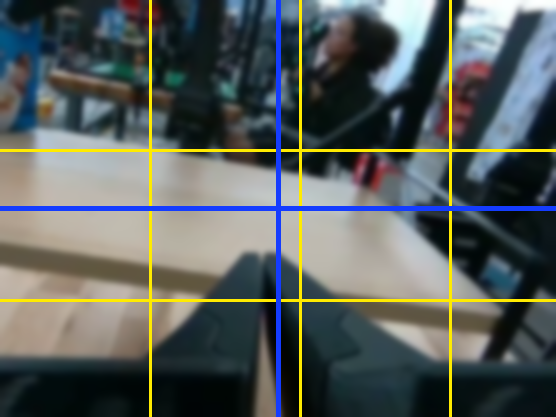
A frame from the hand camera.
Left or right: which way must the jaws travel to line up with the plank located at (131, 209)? left
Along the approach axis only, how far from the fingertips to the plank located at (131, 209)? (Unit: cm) 12
